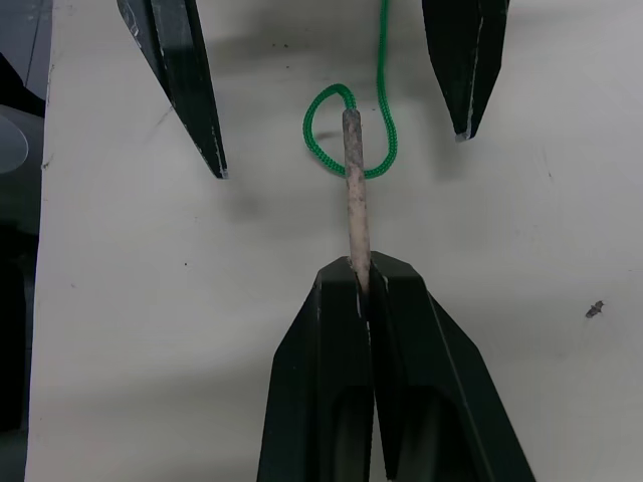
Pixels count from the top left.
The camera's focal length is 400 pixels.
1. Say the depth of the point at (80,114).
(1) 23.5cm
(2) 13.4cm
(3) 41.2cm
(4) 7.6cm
2
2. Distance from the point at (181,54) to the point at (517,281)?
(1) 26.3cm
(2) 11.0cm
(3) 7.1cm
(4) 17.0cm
2
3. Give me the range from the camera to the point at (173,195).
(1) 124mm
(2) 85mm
1
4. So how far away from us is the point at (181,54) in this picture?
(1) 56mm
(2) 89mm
2
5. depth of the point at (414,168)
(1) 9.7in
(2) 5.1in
2
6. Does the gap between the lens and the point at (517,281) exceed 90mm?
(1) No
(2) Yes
2
